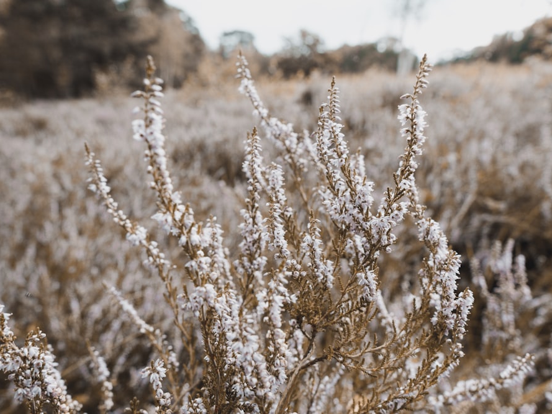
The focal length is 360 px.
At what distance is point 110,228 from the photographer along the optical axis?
3.65 metres

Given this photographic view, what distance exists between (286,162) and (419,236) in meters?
0.53

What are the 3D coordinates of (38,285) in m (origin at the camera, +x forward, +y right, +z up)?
(2.75, -1.82, -0.60)

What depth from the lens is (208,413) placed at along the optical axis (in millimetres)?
890

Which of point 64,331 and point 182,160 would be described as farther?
point 182,160

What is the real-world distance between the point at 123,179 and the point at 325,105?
4286 mm

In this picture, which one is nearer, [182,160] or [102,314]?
[102,314]

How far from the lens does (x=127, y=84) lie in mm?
20366

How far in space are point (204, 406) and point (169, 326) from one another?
1.52m

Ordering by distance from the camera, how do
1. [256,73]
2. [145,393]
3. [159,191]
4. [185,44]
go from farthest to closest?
[185,44] > [256,73] > [145,393] > [159,191]

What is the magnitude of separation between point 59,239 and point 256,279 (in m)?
2.92

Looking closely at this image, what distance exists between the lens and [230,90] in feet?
34.4

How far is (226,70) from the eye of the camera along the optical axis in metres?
11.6

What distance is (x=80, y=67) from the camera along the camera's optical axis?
24729mm

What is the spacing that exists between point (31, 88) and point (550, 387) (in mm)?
32150

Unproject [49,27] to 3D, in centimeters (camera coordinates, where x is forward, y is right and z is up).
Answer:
(2321, -1465, 1161)

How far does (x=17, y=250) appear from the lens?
133 inches

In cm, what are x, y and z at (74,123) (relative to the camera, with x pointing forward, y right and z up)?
(840, -472, 195)

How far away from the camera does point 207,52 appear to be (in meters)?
32.2

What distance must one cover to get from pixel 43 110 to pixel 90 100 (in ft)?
11.6

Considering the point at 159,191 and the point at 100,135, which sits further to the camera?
the point at 100,135

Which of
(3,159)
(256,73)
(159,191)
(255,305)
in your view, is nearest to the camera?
(159,191)

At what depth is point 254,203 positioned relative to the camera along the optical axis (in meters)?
0.90
